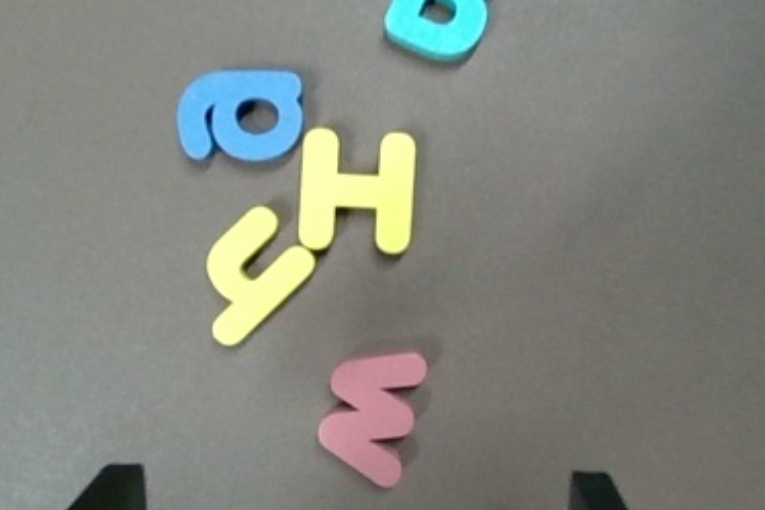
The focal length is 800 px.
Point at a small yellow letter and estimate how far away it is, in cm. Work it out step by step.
Pixel: (256, 287)
Opposite edges: (215, 244), (275, 308)
Apparent size = sqrt((275 - 215)**2 + (308 - 244)**2) = 88 px
Real size ~ 2.3 cm
Distance = focal length * real size / apparent size = 800 * 2.3 / 88 = 20.9 cm
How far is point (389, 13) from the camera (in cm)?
20.9
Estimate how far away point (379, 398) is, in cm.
21.0
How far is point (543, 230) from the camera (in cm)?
21.6
